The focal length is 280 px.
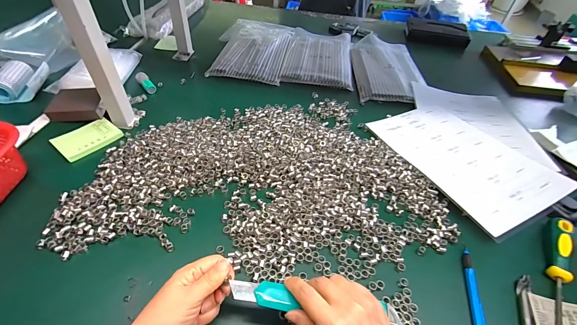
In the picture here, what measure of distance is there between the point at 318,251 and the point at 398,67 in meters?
0.61

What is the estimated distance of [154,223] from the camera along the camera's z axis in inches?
15.74

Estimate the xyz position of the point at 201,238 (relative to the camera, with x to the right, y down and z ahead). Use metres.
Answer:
(-0.121, 0.106, 0.398)

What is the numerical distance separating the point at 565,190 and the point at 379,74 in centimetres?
45.3

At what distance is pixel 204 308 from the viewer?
0.953 ft

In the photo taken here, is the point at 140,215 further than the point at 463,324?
Yes

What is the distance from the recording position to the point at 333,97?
0.68 meters

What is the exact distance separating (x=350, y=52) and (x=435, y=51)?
15.21 inches

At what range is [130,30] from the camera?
2.799 ft

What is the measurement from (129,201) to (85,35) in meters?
0.26

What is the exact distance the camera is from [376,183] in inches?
18.75

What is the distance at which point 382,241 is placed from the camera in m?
0.40

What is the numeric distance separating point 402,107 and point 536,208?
324 mm

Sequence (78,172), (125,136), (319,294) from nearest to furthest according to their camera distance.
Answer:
(319,294) < (78,172) < (125,136)

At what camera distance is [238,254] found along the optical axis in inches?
14.63

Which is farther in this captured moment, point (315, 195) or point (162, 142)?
point (162, 142)

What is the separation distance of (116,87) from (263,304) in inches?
17.88

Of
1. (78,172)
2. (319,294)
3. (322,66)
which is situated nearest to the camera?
(319,294)

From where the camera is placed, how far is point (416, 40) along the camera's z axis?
1017 mm

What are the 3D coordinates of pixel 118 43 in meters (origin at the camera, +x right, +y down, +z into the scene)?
(-0.504, -0.353, 0.839)

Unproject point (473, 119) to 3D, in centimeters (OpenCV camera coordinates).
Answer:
(41.4, -9.7, 63.3)

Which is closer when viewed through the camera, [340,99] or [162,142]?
[162,142]

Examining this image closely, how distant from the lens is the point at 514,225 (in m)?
0.41
